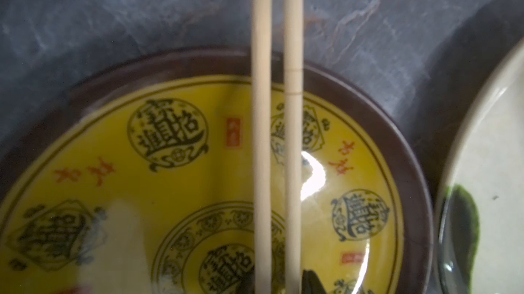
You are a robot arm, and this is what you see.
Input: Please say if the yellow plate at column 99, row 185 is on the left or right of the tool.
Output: Left.
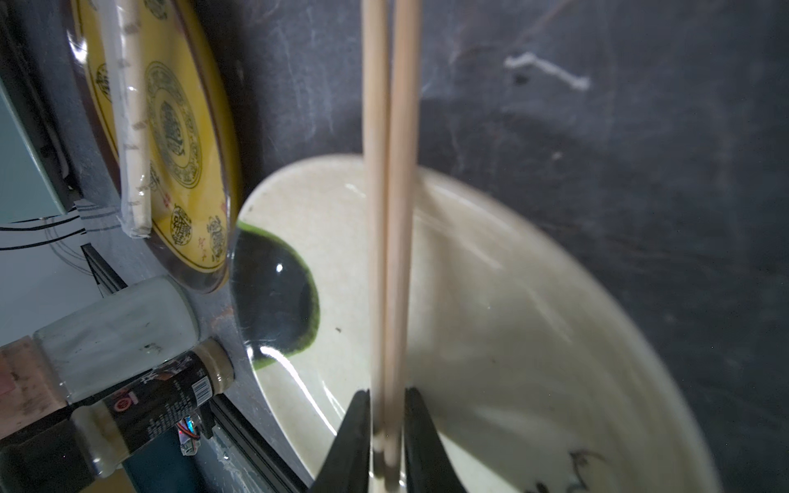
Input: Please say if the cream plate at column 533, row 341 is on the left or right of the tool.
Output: Right.
